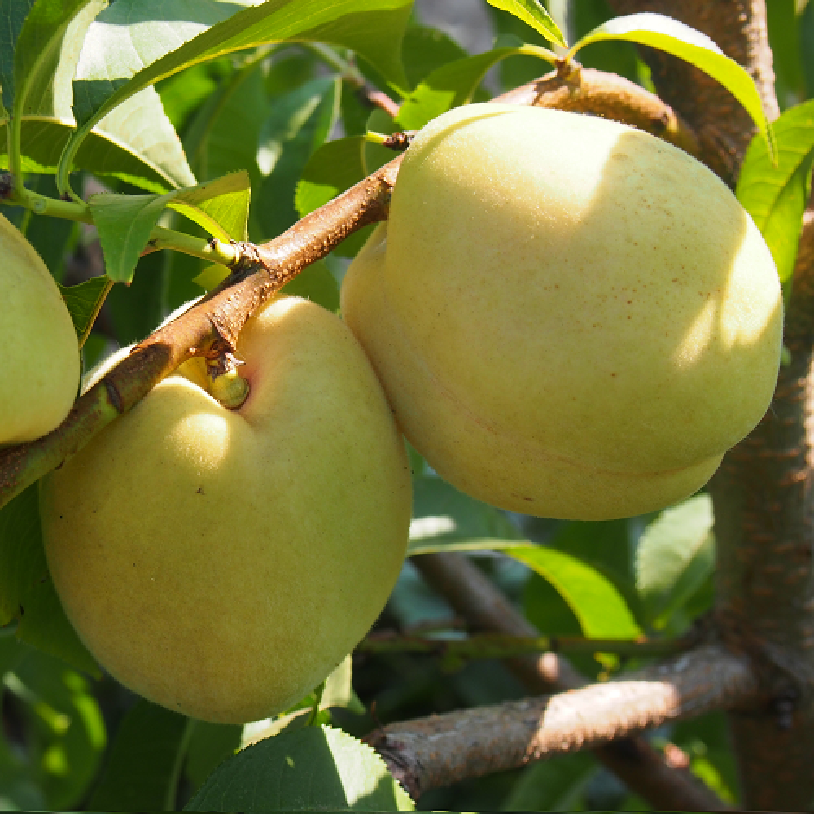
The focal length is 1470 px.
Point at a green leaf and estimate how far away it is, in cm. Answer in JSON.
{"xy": [303, 777], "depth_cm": 25.7}
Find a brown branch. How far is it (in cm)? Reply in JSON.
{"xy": [560, 720], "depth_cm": 32.1}
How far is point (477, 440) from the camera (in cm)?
25.3
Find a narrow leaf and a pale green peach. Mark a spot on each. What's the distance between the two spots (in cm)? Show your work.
Narrow leaf: pixel (687, 52), depth ≈ 27.2 cm
Pale green peach: pixel (567, 313), depth ≈ 23.5 cm
Offset across the image ≈ 5.7 cm
Depth offset = 27.2 − 23.5 = 3.7 cm
Straight-line distance = √(offset across the image² + depth offset²) = √(5.7² + 3.7²) = 6.8 cm
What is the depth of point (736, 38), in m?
0.348
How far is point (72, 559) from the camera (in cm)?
24.4
